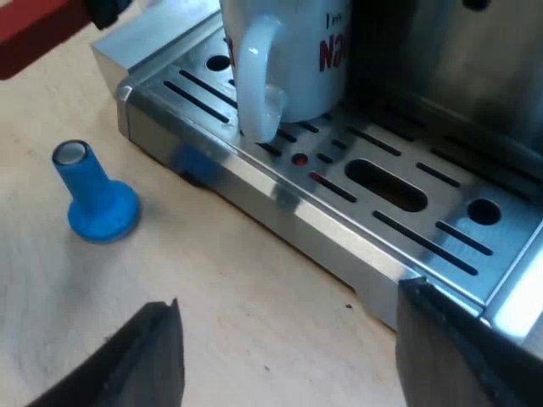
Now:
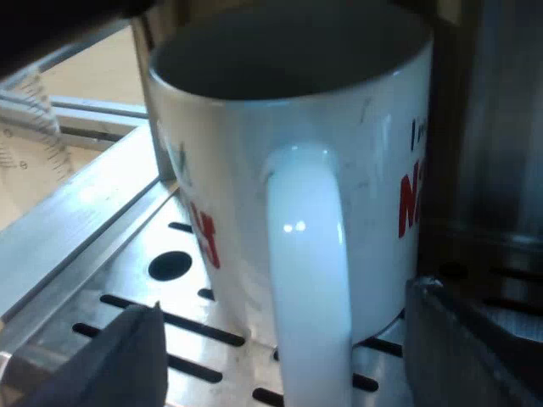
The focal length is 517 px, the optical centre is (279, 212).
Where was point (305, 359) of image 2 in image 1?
[244, 103]
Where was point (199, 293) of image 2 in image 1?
[229, 81]
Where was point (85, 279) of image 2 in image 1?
[173, 59]
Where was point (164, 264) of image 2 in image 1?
[215, 62]
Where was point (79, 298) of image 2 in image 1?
[169, 69]
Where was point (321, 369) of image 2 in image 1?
[249, 108]
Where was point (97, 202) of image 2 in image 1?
[186, 14]
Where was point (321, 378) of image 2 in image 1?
[249, 112]
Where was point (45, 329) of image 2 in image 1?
[150, 80]
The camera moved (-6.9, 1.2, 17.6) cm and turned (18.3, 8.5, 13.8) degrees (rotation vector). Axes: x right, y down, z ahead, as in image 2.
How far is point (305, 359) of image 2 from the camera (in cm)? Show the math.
In image 1: (244, 103)
Lens distortion: small
Without the rotation = (244, 103) rotated by (-18.3, -8.5, -13.8) degrees = (161, 289)
Disparity in x = 161 - 305 = -144 px
Pixels from centre = 161 - 279 = -118 px
Depth = (focal length * move right - pixels from centre * move ahead) / disparity = (517 * (-6.9) - (-118) * 17.6) / (-144) = (-3567.3 - (-2076.8)) / (-144) = -1490.5 / (-144) = 10.4 cm
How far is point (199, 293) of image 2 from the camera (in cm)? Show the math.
In image 1: (229, 81)
Lens distortion: small
Without the rotation = (229, 81) rotated by (-18.3, -8.5, -13.8) degrees = (142, 271)
Disparity in x = 142 - 199 = -57 px
Pixels from centre = 142 - 279 = -137 px
Depth = (focal length * move right - pixels from centre * move ahead) / disparity = (517 * (-6.9) - (-137) * 17.6) / (-57) = (-3567.3 - (-2411.2)) / (-57) = -1156.1 / (-57) = 20.3 cm
